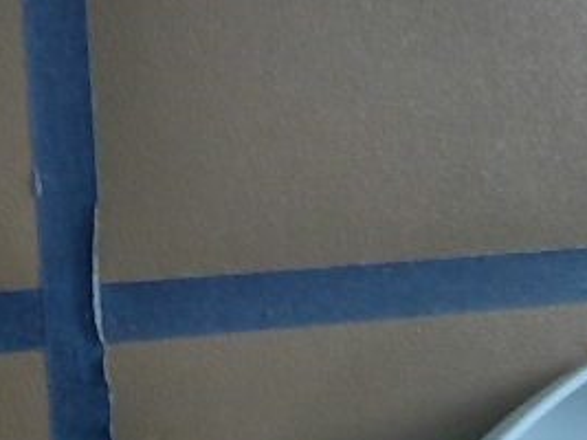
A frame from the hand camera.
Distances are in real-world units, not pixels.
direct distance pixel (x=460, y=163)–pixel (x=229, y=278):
4.7 centimeters.
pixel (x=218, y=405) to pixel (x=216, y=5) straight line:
6.8 centimeters.
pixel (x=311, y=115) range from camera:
18.1 centimeters.
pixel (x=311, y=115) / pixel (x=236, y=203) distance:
2.0 centimeters.
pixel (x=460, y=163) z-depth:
18.9 centimeters.
